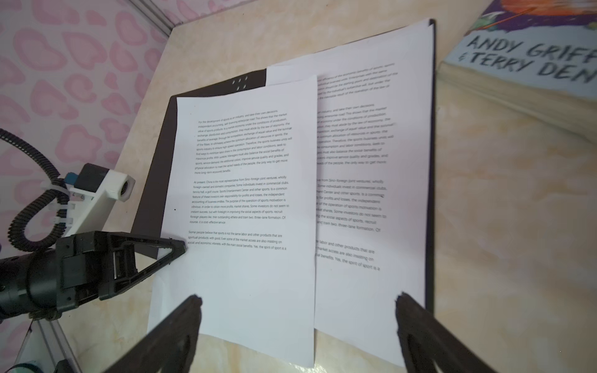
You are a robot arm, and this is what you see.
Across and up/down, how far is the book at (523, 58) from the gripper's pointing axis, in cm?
right 18 cm and up 10 cm

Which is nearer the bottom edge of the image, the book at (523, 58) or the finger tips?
the finger tips

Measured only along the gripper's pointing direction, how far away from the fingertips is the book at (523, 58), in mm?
123 mm

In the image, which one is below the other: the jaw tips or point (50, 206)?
the jaw tips

